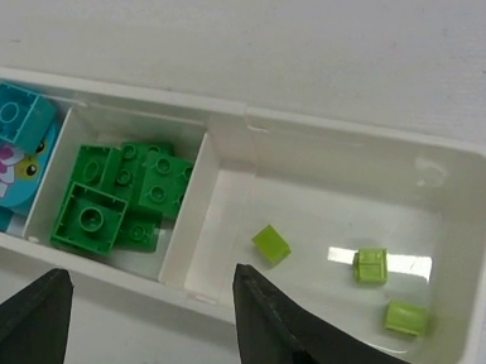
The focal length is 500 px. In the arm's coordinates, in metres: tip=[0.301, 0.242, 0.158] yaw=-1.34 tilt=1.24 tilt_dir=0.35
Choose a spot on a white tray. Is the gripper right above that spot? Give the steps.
White tray: pixel (337, 134)
Where the gripper would land: (213, 312)
Gap right in the picture ≈ 0.060 m
Gap up in the picture ≈ 0.076 m
Picture right, in the arm's axes = (cos(yaw), sin(yaw)) = (cos(-1.34), sin(-1.34)) = (0.229, -0.973)
Picture up, in the arm's axes = (-sin(yaw), cos(yaw)) = (0.973, 0.229)
Move = gap right · picture right + gap up · picture up = 0.060 · (0.229, -0.973) + 0.076 · (0.973, 0.229) = (0.088, -0.041) m
Target = tip + move = (0.301, 0.242) + (0.088, -0.041) = (0.389, 0.201) m
Length of the move = √(0.088² + (-0.041)²) = 0.097 m
Lined up (within 0.02 m)? 0.097 ≥ 0.02, so no
